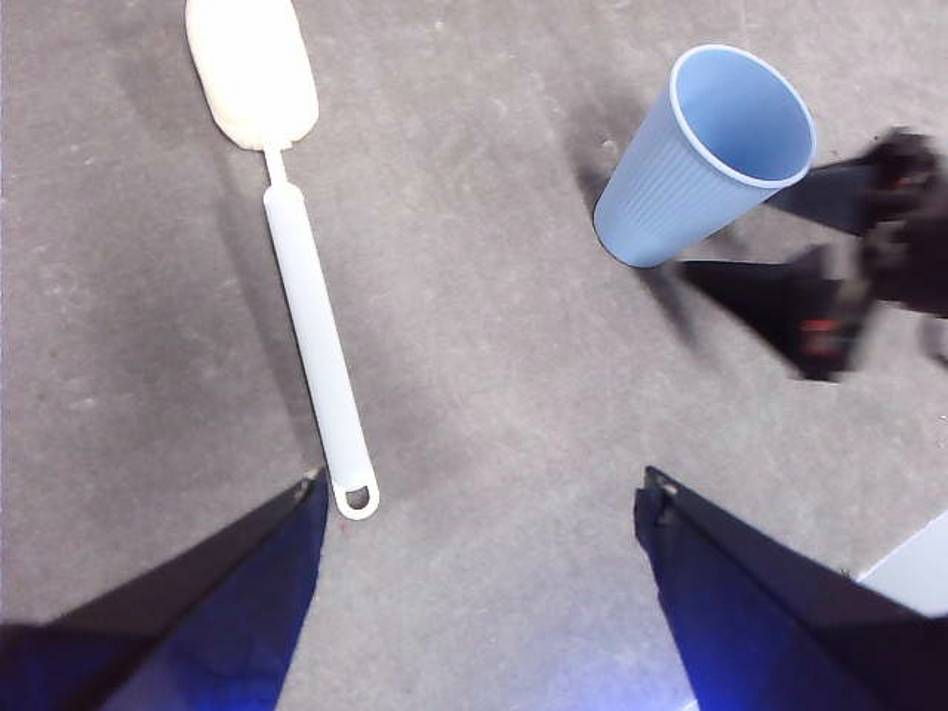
> You're trying to reach the cup brush at (308, 317). Move left or right?
A: right
B: left
B
> Report the depth value at the cup brush at (308, 317).
A: 681 mm
B: 323 mm
B
